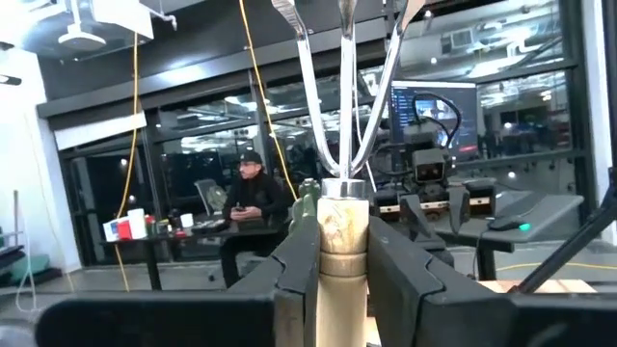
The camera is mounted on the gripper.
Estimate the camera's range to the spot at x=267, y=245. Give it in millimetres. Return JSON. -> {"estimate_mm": 2408}
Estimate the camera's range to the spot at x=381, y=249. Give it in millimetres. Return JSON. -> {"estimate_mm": 88}
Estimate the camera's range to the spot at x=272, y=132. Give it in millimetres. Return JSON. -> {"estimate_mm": 3515}
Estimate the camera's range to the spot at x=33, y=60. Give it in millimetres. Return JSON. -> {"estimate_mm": 3839}
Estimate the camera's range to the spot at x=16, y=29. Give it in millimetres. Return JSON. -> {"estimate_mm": 2926}
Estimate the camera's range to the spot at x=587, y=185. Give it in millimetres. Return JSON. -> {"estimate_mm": 2872}
